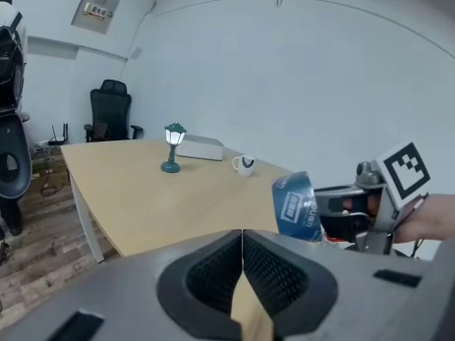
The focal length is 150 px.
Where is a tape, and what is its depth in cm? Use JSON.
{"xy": [295, 205], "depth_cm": 14.9}
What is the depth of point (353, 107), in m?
0.817
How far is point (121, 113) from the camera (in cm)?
154.4
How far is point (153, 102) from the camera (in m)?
1.470
